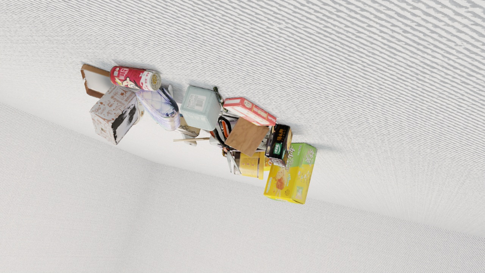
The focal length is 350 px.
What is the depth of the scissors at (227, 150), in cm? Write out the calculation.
Opposite edges: (220, 115), (239, 175)
Real span parallel to the image plane ≈ 20.7 cm
Apparent span = √((239 − 220)² + (175 − 115)²) = 63 px
Depth = focal length × real span ÷ apparent span = 350 × 20.7 ÷ 63 = 115.0 cm
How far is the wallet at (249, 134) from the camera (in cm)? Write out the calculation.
Opposite edges: (266, 126), (247, 155)
Real span parallel to the image plane ≈ 11.0 cm
Apparent span = √((266 − 247)² + (155 − 126)²) = 35 px
Depth = focal length × real span ÷ apparent span = 350 × 11.0 ÷ 35 = 110.0 cm
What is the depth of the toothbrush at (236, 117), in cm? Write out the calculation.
Opposite edges: (222, 112), (269, 126)
Real span parallel to the image plane ≈ 15.7 cm
Apparent span = √((269 − 222)² + (126 − 112)²) = 49 px
Depth = focal length × real span ÷ apparent span = 350 × 15.7 ÷ 49 = 112.1 cm
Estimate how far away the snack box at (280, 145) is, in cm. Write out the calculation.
Opposite edges: (282, 124), (274, 164)
Real span parallel to the image plane ≈ 12.9 cm
Apparent span = √((282 − 274)² + (164 − 124)²) = 41 px
Depth = focal length × real span ÷ apparent span = 350 × 12.9 ÷ 41 = 110.1 cm
